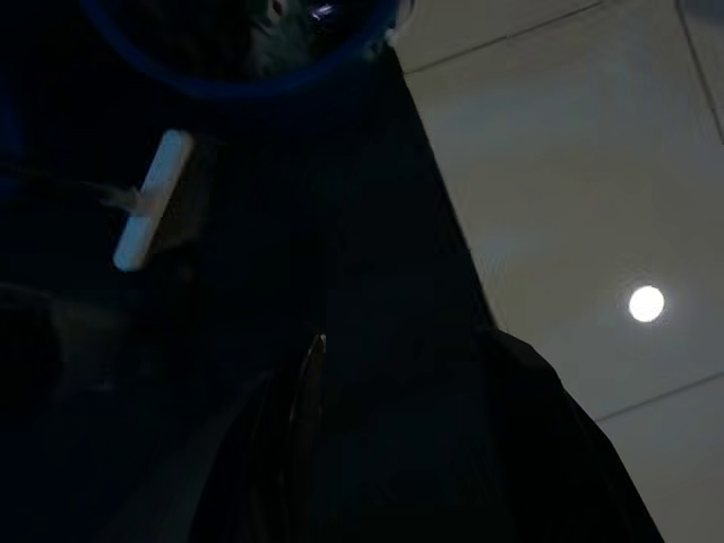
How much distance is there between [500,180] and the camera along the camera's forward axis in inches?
25.18

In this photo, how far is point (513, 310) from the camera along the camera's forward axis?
64.7cm

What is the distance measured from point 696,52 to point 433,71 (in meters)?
0.375

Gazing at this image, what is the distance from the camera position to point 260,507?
7.0 centimetres

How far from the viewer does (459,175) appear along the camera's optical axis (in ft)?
2.095

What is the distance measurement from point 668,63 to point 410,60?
36.6 centimetres

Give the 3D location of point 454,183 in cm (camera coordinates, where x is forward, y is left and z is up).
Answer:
(63.7, -13.9, 11.8)

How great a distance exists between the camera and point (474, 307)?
0.603 meters

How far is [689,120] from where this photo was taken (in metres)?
0.640

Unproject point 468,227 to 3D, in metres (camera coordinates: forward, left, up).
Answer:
(0.641, -0.160, 0.056)

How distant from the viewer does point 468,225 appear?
2.098 feet

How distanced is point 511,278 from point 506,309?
4.4 centimetres

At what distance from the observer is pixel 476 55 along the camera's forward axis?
63.3cm

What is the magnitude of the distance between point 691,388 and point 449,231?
42.5 cm

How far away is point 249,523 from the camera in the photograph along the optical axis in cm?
6.6

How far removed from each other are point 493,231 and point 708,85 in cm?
36.6

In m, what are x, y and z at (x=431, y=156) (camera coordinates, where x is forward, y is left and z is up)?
(0.606, -0.102, 0.148)

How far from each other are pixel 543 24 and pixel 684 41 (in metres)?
0.203
